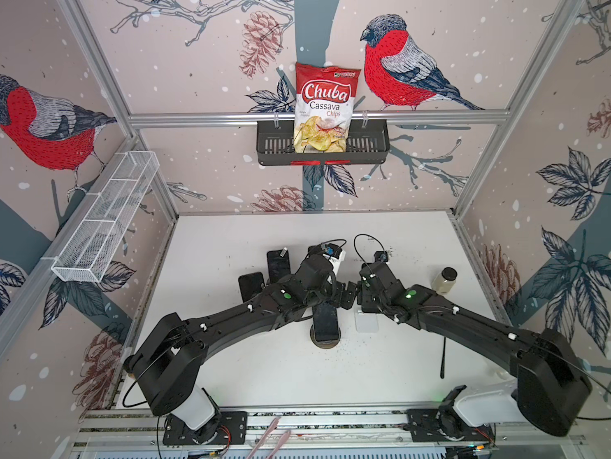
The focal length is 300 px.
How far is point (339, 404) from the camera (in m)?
0.802
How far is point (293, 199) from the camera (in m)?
1.236
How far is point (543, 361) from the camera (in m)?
0.423
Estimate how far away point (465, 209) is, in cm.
123.4
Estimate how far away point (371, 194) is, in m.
1.229
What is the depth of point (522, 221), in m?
0.903
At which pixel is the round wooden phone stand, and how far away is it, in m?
(326, 345), 0.876 m
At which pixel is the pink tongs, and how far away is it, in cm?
(269, 432), 74.2 cm
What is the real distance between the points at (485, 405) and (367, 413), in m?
0.312
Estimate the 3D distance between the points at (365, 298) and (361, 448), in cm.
35.6
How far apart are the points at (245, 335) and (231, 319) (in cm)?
4.6
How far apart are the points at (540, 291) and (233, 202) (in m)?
1.077
